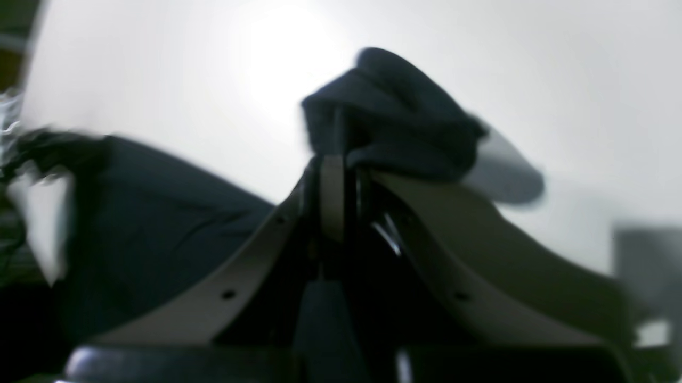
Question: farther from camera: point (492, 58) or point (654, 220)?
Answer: Point (492, 58)

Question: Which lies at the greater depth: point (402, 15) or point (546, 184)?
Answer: Point (402, 15)

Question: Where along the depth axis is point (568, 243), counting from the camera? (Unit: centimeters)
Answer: ~14.5 cm

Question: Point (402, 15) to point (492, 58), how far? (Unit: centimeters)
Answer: ~6.9 cm

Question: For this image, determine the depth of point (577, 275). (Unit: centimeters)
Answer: ~14.2 cm

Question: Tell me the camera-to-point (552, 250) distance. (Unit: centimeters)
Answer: ~14.7 cm

